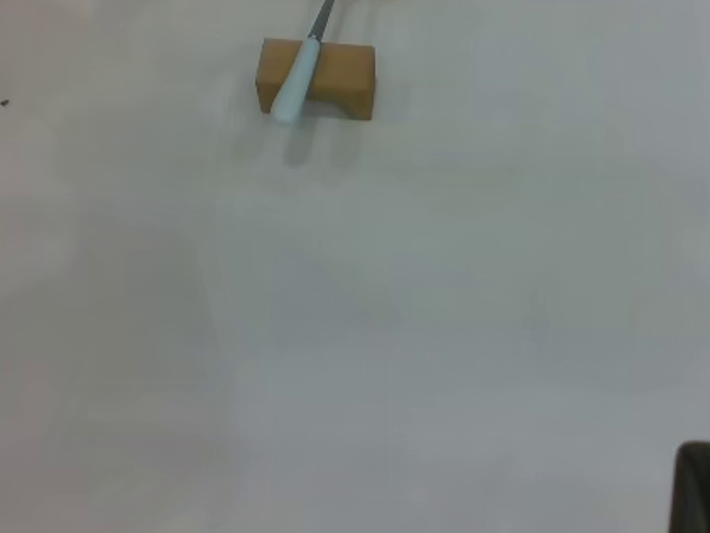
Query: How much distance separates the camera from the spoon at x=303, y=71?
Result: 51.5 centimeters.
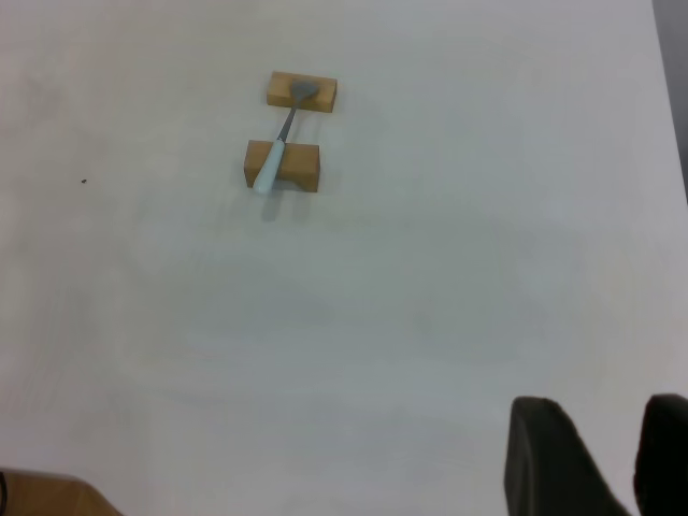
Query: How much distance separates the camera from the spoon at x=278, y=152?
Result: 52.0 centimeters.
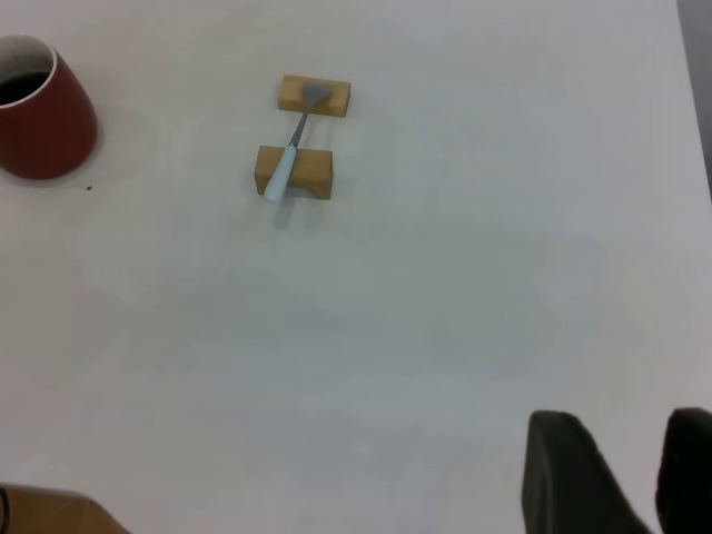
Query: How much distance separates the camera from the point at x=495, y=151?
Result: 57.5 centimeters.
